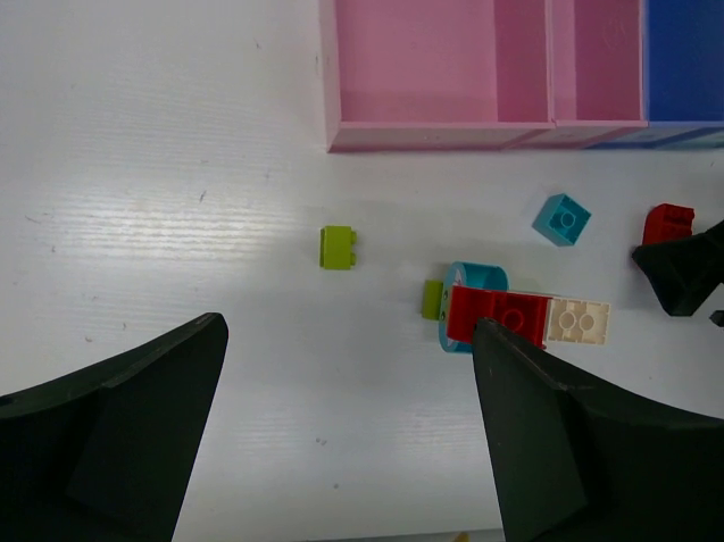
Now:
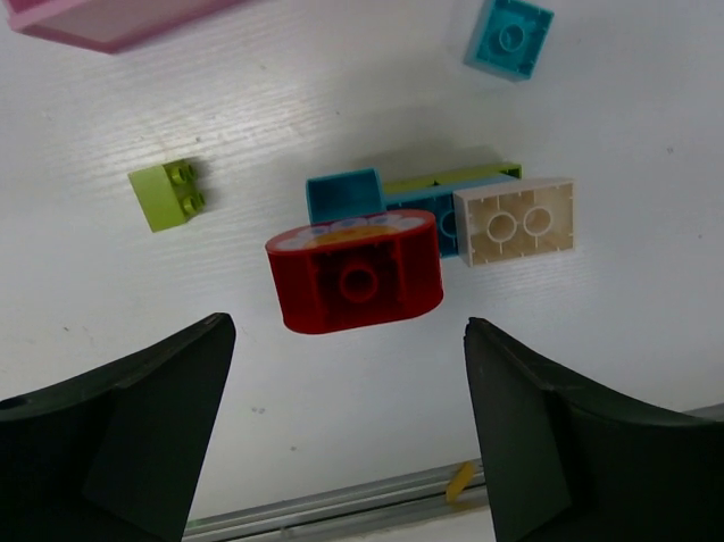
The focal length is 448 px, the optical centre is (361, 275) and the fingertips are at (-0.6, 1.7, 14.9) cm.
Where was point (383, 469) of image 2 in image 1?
[399, 526]
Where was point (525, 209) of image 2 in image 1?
[581, 313]
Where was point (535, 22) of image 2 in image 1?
[581, 216]
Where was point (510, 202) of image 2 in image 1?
[574, 307]
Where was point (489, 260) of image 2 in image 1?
[557, 339]
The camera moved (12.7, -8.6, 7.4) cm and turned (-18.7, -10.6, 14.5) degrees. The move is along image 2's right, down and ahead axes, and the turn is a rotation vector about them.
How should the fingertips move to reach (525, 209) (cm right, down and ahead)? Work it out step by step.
In image 1: (581, 313)
Lens distortion: small
With the camera's turn undone = (581, 313) rotated by (18.7, 10.6, -14.5) degrees = (693, 82)
Shift in x = 693 - 525 = 168 px
Pixels from centre = 693 - 361 = 332 px
Depth = (focal length * move right - pixels from centre * move ahead) / shift = (448 * 12.7 - 332 * 7.4) / 168 = (5689.6 - 2456.8) / 168 = 3232.8 / 168 = 19.2 cm
Right of the camera = (x - centre x) * depth / focal length = (525 - 361) * 19.2 / 448 = 7.0 cm
Down from the camera = (y - centre y) * depth / focal length = (209 - 275) * 19.2 / 448 = -2.8 cm
Offset = (right, down, depth) - fingertips = (7.0, -2.8, 19.2) - (-0.6, 1.7, 14.9) = (7.6, -4.5, 4.3) cm
Between the fingers? no
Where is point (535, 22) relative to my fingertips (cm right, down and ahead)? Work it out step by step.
In image 1: (581, 216)
Lens distortion: small
With the camera's turn undone = (581, 216) rotated by (18.7, 10.6, -14.5) degrees = (686, -47)
Shift in x = 686 - 535 = 151 px
Pixels from centre = 686 - 361 = 325 px
Depth = (focal length * move right - pixels from centre * move ahead) / shift = (448 * 12.7 - 325 * 7.4) / 151 = (5689.6 - 2405) / 151 = 3284.6 / 151 = 21.8 cm
Right of the camera: about 8.6 cm
Down from the camera: about -12.5 cm
Offset = (right, down, depth) - fingertips = (8.6, -12.5, 21.8) - (-0.6, 1.7, 14.9) = (9.2, -14.2, 6.9) cm
Between the fingers? no
